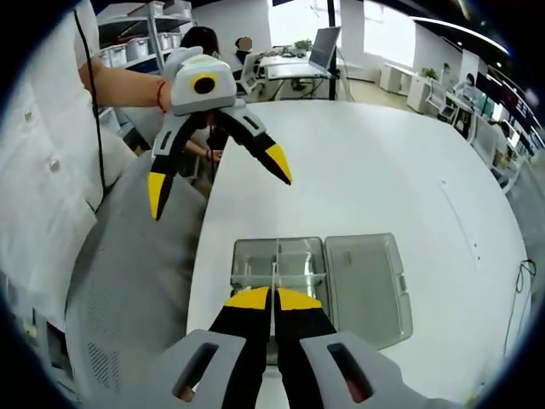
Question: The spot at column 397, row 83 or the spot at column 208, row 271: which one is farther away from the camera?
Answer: The spot at column 397, row 83.

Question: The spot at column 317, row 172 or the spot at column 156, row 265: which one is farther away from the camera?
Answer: The spot at column 317, row 172.

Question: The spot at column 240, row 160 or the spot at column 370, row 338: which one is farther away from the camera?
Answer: The spot at column 240, row 160.

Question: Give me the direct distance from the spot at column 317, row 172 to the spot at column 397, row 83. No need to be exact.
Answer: 4.75 metres.

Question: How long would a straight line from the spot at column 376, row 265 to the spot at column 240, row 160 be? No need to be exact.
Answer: 0.35 metres.

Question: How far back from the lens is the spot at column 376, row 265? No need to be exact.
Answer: 0.21 metres.

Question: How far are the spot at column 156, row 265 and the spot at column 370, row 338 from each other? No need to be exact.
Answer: 0.32 metres.

